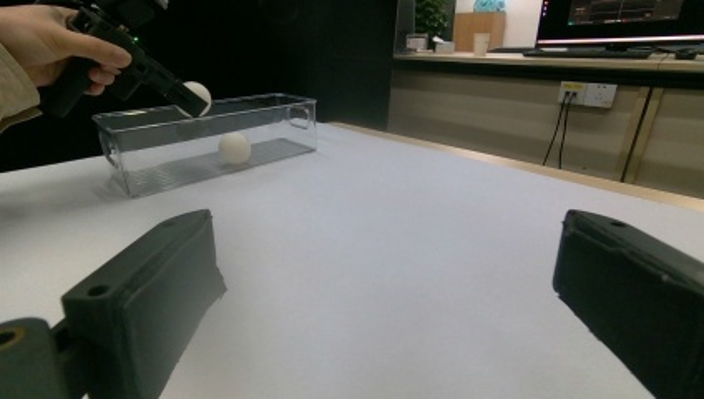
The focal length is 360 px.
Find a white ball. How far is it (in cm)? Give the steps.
Position in the image: (236, 148)
Edges: (234, 133), (234, 163)
Size in the image = 163 − 133 = 30 px
True size ≈ 3.6 cm
Distance = focal length × true size ÷ size in the image = 360 × 3.6 ÷ 30 = 43.2 cm
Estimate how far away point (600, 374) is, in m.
0.175
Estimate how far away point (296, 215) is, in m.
0.340
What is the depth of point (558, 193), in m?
0.374
